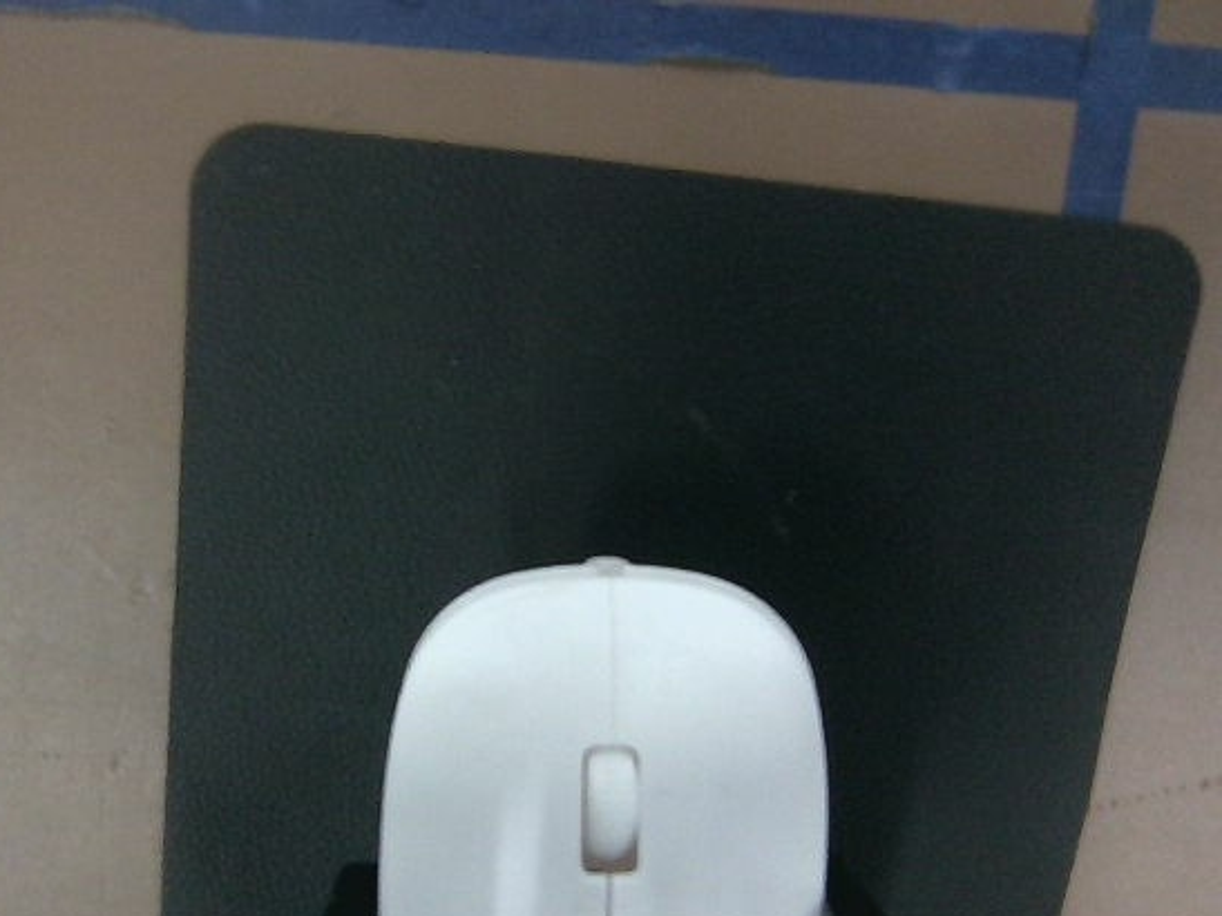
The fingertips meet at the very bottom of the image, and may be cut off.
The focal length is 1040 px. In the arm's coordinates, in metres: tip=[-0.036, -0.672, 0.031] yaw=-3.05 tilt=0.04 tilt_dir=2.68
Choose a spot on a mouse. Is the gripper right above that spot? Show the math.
Mouse: at (604, 832)
Going straight down, the gripper lands at: (588, 910)
Gap right in the image ≈ 0.000 m
Gap up in the image ≈ 0.023 m
Image right, in the arm's axes = (cos(yaw), sin(yaw)) = (cos(-3.05), sin(-3.05)) = (-0.996, -0.091)
Image up, in the arm's axes = (-sin(yaw), cos(yaw)) = (0.091, -0.996)
Move = gap right * image right + gap up * image up = 0.000 * (-0.996, -0.091) + 0.023 * (0.091, -0.996) = (0.002, -0.023) m
New position = tip + move = (-0.036, -0.672) + (0.002, -0.023) = (-0.034, -0.695) m
Distance to move = sqrt(0.002^2 + (-0.023)^2) = 0.023 m
Lined up (within 0.02 m)? 0.023 >= 0.02, so no
